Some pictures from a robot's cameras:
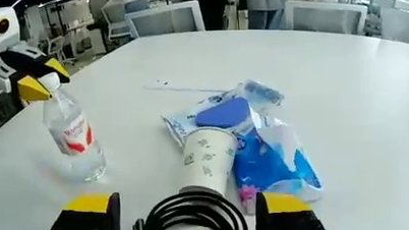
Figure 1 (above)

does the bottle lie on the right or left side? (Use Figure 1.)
left
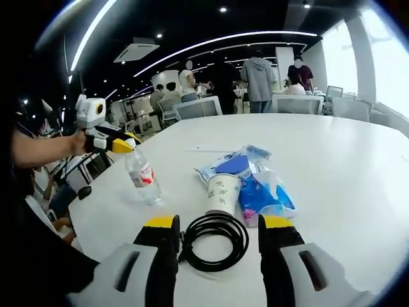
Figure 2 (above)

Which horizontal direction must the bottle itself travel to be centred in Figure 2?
right
